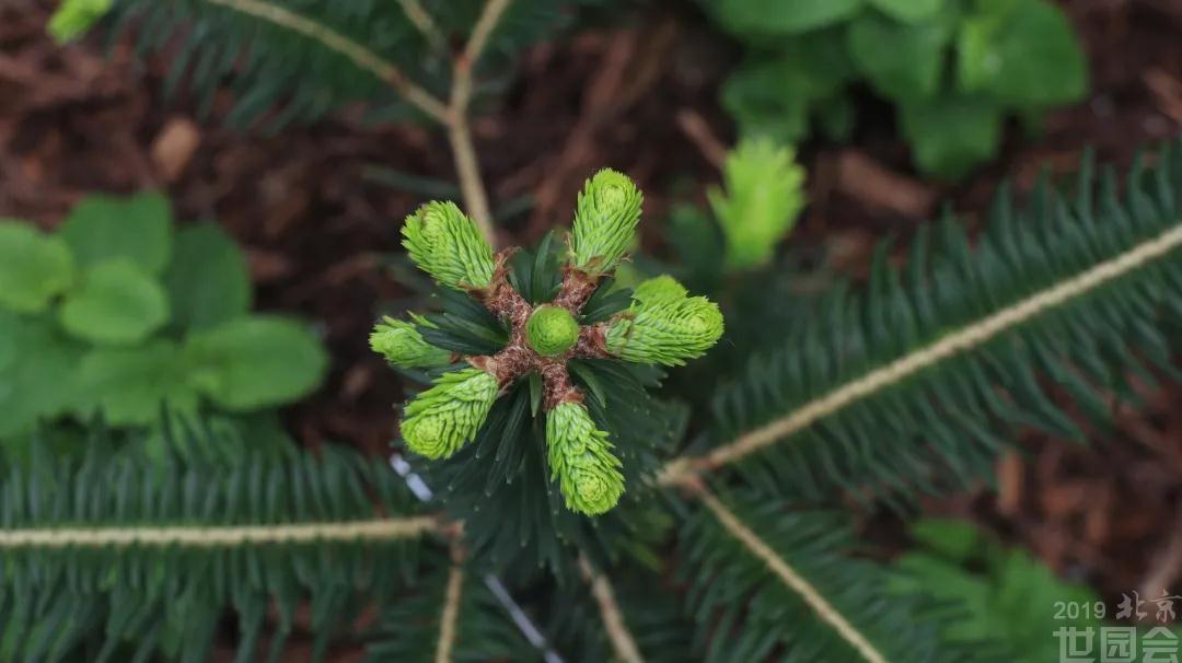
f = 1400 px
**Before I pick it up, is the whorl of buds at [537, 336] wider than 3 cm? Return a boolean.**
true

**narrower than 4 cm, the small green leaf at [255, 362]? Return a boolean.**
true

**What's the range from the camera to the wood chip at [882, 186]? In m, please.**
Close to 0.529 m.

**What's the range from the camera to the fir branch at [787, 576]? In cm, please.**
Approximately 36.0 cm.

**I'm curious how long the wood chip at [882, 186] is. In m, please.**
That's around 0.039 m.

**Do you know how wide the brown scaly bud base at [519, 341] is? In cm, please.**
Best guess: 3.2 cm.

